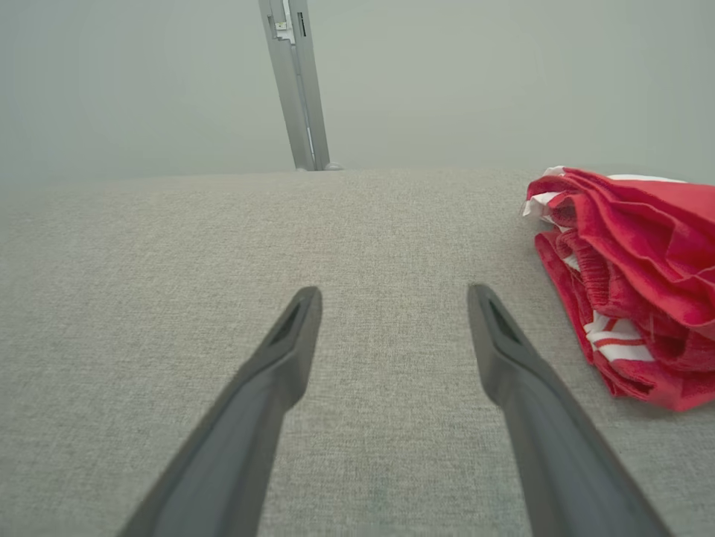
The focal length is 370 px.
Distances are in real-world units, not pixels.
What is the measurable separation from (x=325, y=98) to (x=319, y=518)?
0.683m

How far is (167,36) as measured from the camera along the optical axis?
2.094ft

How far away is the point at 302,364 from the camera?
8.9cm

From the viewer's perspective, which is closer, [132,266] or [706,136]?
[132,266]

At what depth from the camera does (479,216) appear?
31.0 centimetres

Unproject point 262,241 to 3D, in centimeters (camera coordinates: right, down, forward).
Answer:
(-7.6, -2.2, 30.2)

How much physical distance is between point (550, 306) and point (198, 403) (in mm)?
211

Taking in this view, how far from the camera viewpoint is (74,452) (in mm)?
183

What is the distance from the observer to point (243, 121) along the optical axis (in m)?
0.721

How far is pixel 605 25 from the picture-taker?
0.557 m

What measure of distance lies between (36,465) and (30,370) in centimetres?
6.7

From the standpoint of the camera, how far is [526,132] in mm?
674

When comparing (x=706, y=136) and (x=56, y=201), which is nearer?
(x=56, y=201)

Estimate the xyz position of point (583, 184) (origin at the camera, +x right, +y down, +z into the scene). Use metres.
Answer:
(0.128, -0.048, 0.199)

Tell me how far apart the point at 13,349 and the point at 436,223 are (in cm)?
30.6

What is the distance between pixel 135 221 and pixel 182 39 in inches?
18.34

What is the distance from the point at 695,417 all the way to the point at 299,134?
0.713 m

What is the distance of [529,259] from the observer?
0.258 m

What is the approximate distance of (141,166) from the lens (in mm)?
800

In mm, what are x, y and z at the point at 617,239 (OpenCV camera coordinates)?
(124, -14, 166)

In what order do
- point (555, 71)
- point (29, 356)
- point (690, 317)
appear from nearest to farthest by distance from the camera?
point (690, 317) → point (29, 356) → point (555, 71)

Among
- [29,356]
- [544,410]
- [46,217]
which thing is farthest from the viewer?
[46,217]

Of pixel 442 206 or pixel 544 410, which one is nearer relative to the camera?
pixel 544 410
